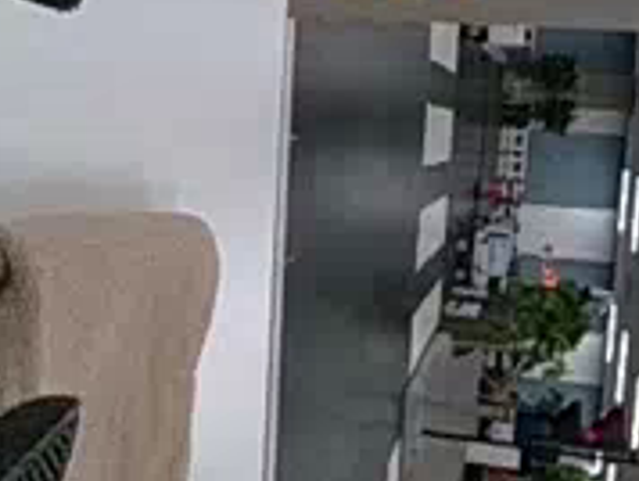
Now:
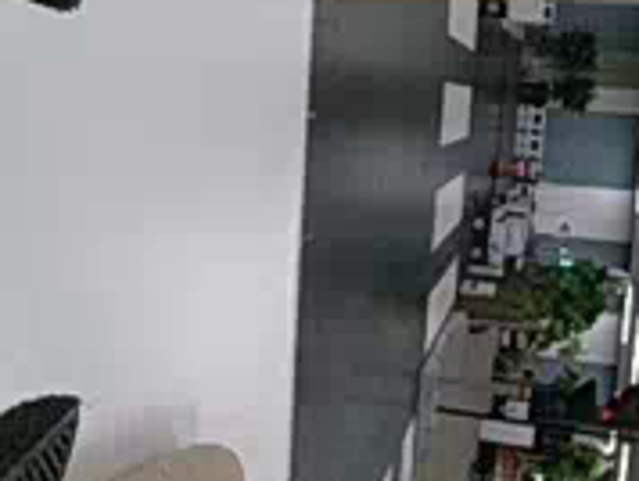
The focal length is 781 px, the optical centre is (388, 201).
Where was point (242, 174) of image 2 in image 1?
[217, 212]
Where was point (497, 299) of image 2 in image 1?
[481, 321]
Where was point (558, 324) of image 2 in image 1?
[542, 345]
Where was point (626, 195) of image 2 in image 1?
[608, 216]
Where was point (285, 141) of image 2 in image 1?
[260, 178]
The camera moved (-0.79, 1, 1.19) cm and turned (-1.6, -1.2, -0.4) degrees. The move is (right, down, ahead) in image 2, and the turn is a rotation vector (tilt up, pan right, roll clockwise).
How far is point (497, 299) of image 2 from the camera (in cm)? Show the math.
In image 1: (481, 321)
Lens distortion: small
With the camera's turn undone = (481, 321) rotated by (1.6, 1.2, 0.4) degrees = (496, 300)
Parallax in x = 496 - 497 = -1 px, too small to triangulate
Estimated depth ≈ 893.2 cm
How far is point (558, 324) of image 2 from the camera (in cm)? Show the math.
In image 1: (542, 345)
Lens distortion: small
With the camera's turn undone = (542, 345) rotated by (1.6, 1.2, 0.4) degrees = (557, 324)
Parallax in x = 557 - 558 = -1 px, too small to triangulate
Estimated depth ≈ 900.1 cm
